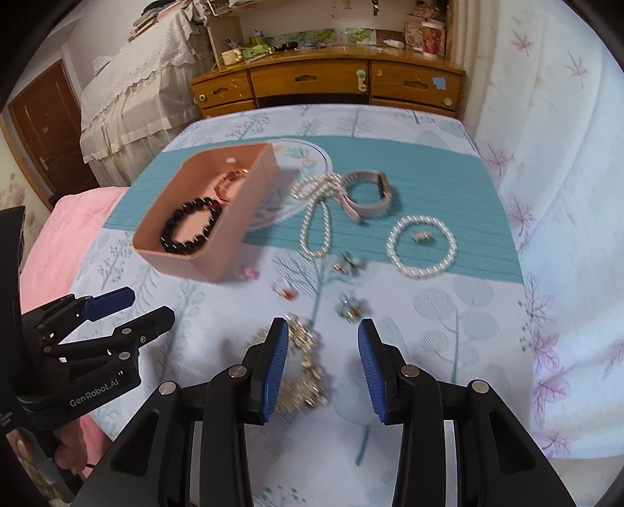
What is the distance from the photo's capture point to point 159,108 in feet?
3.157

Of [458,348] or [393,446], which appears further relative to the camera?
[458,348]

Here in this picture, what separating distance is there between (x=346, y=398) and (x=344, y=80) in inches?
41.90

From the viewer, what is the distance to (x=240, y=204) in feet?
0.807

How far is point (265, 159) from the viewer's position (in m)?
0.278

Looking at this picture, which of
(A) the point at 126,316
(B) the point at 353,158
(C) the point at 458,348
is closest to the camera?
(C) the point at 458,348

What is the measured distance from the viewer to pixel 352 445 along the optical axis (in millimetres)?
138

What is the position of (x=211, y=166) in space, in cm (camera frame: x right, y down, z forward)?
(-16.4, -14.9, 31.6)

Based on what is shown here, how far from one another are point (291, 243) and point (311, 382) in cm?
13.5

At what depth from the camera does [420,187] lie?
273 mm

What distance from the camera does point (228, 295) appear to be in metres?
0.206

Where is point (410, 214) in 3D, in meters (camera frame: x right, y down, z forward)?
(0.099, -0.056, 0.249)

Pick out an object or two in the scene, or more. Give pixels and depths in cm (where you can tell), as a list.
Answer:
- wooden dresser (328, 84): 81.2 cm
- pearl necklace (316, 218)
- black bead bracelet (189, 228)
- white curtain (554, 156)
- pearl bracelet (421, 246)
- pink watch band (367, 195)

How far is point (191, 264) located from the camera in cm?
20.3

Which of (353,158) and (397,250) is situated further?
(353,158)

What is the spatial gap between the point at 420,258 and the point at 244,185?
200 millimetres

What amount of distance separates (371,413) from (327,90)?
110.3cm

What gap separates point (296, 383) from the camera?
161mm
